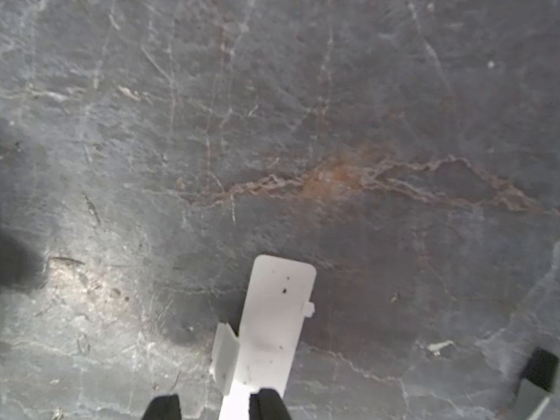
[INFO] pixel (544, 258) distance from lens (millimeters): 120
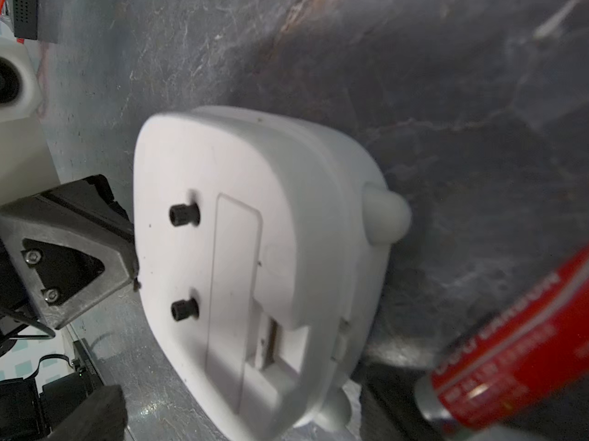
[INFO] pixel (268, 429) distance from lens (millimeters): 81
